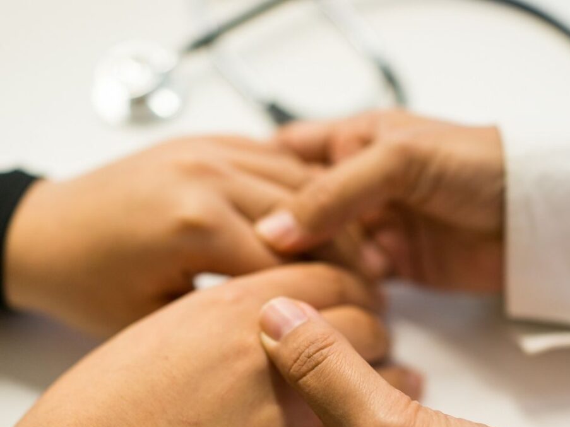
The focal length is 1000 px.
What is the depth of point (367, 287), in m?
0.41
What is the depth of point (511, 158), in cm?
38.9
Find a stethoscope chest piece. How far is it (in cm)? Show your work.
Position in the image: (136, 84)
Edge pixels: (92, 101), (177, 64)
Apparent span = √((177 - 92)² + (101 - 64)²) = 93 px
True span ≈ 4.4 cm
Depth = focal length × true span / apparent span = 1000 × 4.4 / 93 = 47.3 cm
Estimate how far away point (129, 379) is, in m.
0.34
